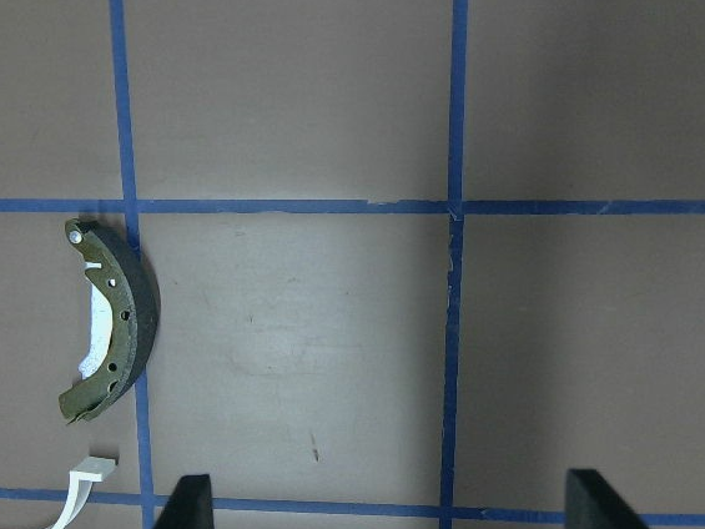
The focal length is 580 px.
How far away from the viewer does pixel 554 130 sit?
40.6 cm

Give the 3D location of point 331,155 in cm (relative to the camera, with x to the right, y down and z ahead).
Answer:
(-1.5, -7.8, 41.6)

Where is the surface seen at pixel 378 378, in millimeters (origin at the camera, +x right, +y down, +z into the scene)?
(20, 87, 439)

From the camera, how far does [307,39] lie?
40.5 cm

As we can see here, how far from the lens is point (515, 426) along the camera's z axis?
43.9cm

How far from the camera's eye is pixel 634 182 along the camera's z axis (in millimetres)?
408

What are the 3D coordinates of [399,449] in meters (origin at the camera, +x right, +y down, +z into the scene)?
(0.037, 0.144, 0.447)

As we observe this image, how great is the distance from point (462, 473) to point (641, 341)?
0.544 feet

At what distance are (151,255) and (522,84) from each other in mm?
294

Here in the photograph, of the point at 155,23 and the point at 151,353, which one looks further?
the point at 151,353

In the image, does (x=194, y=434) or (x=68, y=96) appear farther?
(x=194, y=434)

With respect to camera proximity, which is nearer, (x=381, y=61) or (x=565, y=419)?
(x=381, y=61)

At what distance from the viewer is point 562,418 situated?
0.44m

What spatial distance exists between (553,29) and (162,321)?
1.146 ft

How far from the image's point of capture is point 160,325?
0.44 meters

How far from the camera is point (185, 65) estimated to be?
1.353 ft

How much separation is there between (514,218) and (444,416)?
0.515 ft

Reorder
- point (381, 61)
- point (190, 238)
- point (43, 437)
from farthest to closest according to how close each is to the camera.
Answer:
point (43, 437) → point (190, 238) → point (381, 61)

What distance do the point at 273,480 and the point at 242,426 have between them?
5.2 centimetres

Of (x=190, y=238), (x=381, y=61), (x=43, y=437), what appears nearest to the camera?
(x=381, y=61)

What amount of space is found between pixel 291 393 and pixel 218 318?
80 millimetres

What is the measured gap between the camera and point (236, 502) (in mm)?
461

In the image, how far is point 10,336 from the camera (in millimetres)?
450
